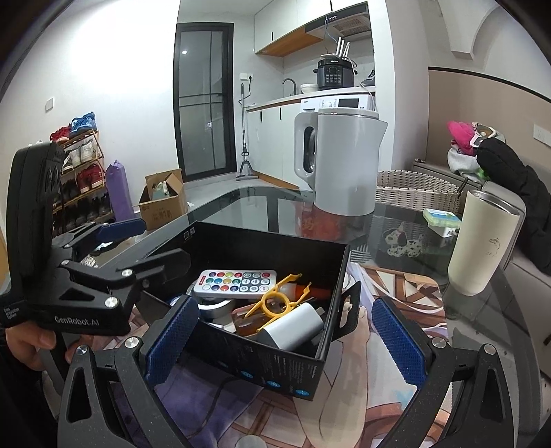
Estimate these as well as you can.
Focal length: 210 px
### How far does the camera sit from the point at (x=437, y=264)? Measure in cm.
27.0 cm

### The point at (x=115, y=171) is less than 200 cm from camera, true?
Yes

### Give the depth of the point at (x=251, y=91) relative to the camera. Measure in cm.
210.6 cm

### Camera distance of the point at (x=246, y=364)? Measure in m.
0.122 m

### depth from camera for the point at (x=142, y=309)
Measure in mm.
152 mm

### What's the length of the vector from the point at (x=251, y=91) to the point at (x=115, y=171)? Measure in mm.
1862 mm

